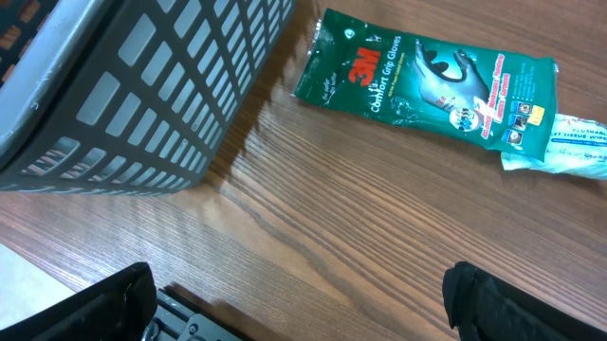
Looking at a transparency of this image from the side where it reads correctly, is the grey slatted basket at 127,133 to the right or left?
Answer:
left
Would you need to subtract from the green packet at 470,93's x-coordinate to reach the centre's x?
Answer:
yes
